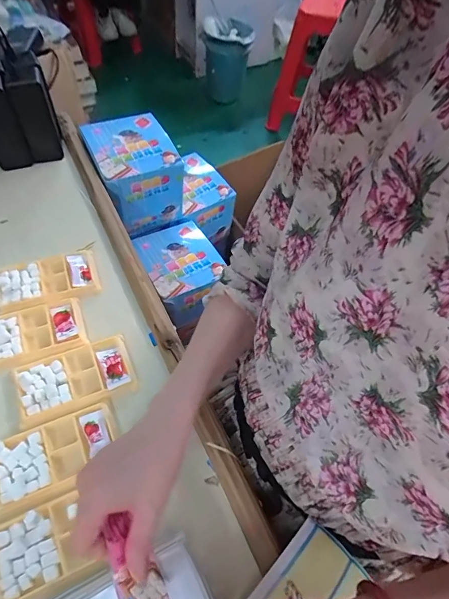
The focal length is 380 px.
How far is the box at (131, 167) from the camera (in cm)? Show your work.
Endpoints: (116, 118), (169, 225)
Real size ≈ 23.2 cm
Size in the image = √((169 − 116)² + (225 − 118)²) = 119 px
Distance = focal length × real size / size in the image = 380 × 23.2 / 119 = 74.1 cm
